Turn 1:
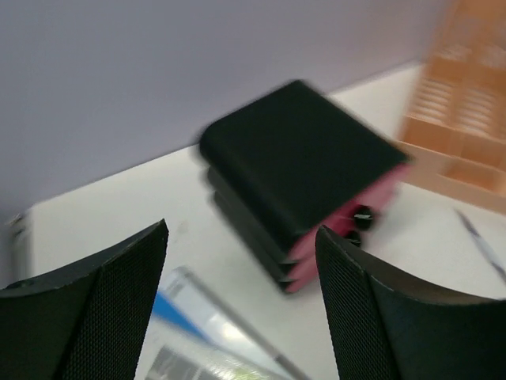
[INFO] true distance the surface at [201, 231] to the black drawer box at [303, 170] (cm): 23.5
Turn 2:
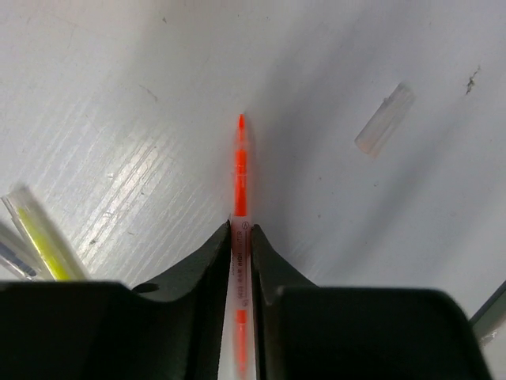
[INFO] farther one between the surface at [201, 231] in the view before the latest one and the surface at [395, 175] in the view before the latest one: surface at [201, 231] in the view before the latest one
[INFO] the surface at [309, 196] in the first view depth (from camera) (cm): 31.9
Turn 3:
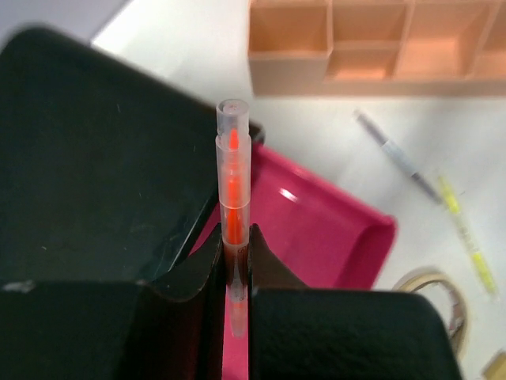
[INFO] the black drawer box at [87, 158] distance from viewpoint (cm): 19.5
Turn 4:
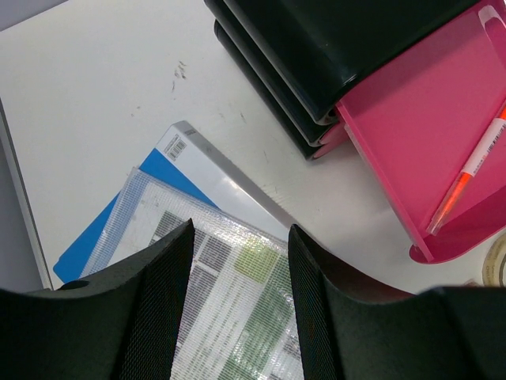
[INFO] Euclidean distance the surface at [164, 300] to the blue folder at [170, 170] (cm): 27.7
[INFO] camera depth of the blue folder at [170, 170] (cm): 36.6
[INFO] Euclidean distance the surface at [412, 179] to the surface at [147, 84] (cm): 33.0
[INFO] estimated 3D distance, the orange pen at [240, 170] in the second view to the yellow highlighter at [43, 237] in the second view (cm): 9.9
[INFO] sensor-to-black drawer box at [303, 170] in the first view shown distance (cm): 33.7
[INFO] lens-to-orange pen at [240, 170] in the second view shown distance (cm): 14.4
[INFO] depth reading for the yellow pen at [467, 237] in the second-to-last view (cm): 34.4
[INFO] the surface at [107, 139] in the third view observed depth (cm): 19.6
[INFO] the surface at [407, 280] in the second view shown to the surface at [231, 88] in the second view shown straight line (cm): 13.2
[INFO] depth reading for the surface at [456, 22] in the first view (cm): 58.9
